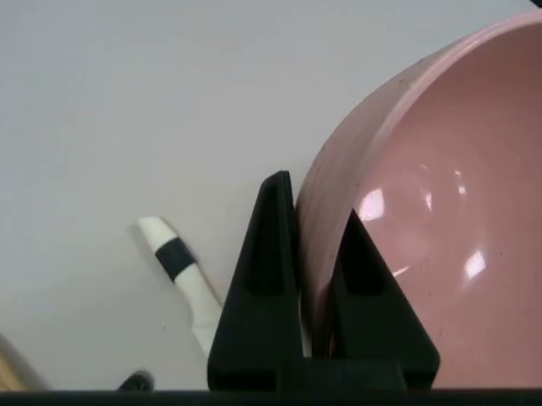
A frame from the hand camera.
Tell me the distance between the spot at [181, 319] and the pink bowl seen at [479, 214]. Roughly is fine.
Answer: 22 centimeters
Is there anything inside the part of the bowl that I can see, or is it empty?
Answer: It looks empty.
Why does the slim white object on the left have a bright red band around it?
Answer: The band is black, not red.
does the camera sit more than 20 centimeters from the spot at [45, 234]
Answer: Yes
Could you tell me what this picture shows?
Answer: Black gripper fingers are on either side of the rim of a shiny pink bowl above a pale surface, with a slim white object with a dark band lying nearby.
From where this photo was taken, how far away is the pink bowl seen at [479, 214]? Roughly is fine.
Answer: 17 centimeters
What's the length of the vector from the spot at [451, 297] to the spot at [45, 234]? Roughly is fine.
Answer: 30 centimeters
